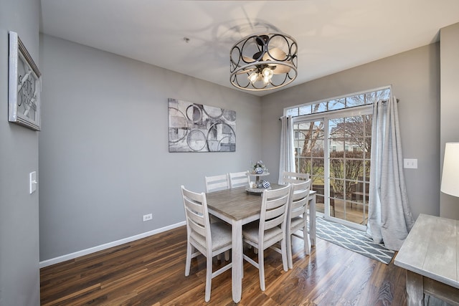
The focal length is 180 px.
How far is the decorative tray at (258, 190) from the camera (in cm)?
229.0
